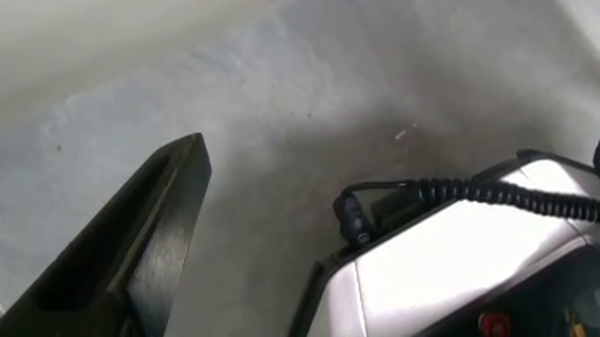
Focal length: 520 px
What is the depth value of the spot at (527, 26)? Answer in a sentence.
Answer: The depth is 27.4 in.
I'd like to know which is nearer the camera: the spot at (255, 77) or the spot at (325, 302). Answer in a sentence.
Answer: The spot at (325, 302) sits closer.
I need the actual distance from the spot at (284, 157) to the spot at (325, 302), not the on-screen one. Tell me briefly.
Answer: 10.7 in or so.
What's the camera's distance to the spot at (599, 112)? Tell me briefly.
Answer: 27.7 in from the camera.
